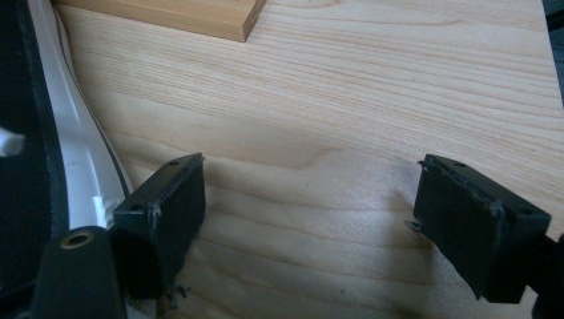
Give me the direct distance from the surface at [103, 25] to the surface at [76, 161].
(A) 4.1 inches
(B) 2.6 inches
(A)
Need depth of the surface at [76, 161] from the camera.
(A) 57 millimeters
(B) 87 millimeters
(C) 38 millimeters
(B)
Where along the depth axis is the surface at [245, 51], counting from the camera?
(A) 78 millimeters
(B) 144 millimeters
(B)
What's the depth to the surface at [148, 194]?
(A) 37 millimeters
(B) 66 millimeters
(B)
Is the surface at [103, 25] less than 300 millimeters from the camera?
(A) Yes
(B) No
(A)
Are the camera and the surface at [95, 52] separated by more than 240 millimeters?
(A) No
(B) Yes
(A)
